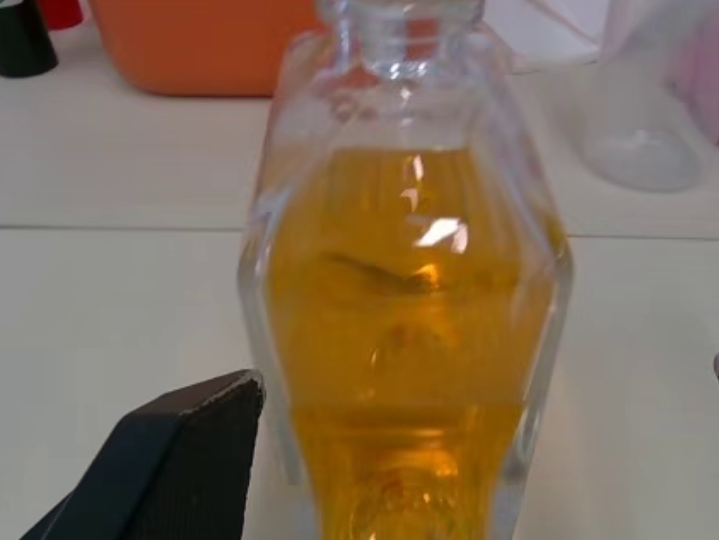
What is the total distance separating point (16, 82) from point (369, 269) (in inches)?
17.08

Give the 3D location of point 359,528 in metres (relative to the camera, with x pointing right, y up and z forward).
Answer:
(0.000, -0.060, 0.152)

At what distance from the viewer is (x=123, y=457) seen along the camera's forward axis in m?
0.070

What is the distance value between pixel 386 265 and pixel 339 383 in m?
0.023

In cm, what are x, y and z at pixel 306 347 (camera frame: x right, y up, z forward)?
(-0.9, -1.3, 11.5)

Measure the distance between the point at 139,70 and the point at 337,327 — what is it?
32.2 centimetres

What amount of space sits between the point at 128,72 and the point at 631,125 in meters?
0.271

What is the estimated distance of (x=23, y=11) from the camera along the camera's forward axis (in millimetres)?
428

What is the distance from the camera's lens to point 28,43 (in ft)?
1.445

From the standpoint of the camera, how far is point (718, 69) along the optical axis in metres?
0.311

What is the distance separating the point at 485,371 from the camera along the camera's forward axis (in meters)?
0.115

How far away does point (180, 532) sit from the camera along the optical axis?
6.9 cm

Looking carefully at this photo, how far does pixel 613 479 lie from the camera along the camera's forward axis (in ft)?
0.658

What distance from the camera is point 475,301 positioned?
0.110 metres

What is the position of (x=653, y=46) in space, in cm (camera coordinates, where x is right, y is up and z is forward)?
(13.5, 10.3, 30.6)

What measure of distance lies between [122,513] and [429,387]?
0.064m

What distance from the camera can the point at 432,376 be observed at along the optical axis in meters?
0.115
